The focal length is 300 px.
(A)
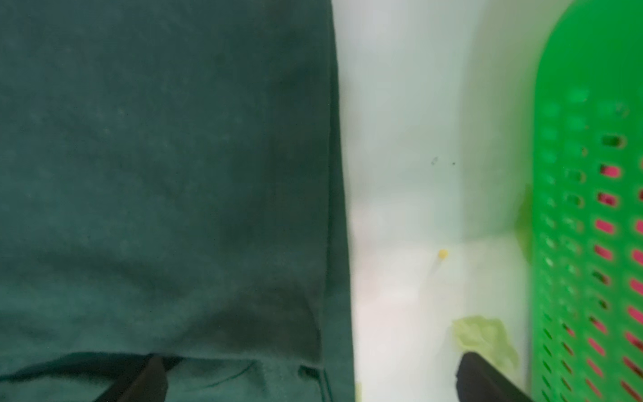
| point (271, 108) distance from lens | 11.1 cm. |
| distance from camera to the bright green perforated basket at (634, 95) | 7.5 cm. |
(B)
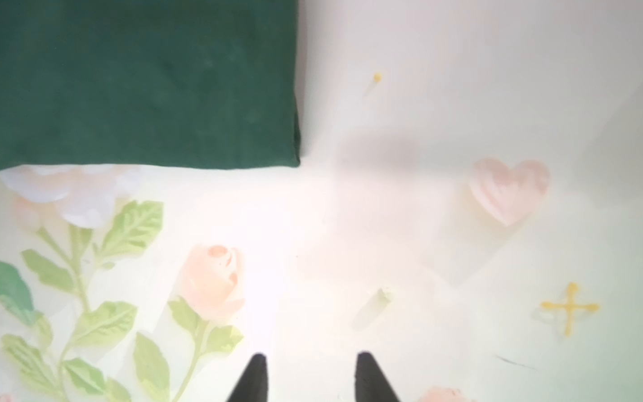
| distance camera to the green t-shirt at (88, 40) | 17.4 cm. |
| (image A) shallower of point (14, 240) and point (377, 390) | Point (14, 240). |
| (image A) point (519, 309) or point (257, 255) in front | Point (257, 255). |
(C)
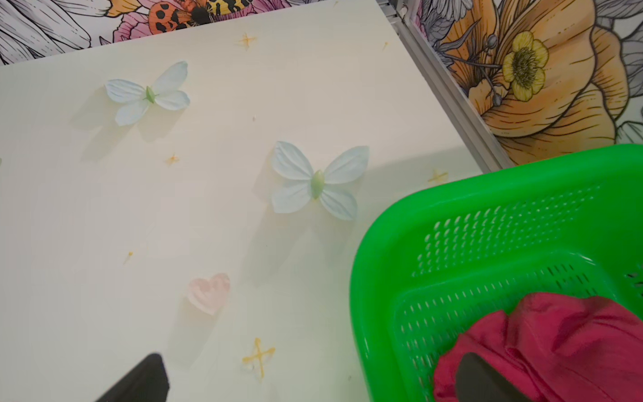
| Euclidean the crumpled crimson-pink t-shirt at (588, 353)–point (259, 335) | 22.8 cm. |
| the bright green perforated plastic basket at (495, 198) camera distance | 19.6 cm. |
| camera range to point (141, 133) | 34.0 cm. |
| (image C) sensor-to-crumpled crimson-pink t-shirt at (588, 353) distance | 20.5 cm. |
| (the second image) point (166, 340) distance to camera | 20.6 cm. |
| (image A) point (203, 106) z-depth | 10.7 cm. |
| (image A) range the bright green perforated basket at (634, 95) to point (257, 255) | 12.2 cm. |
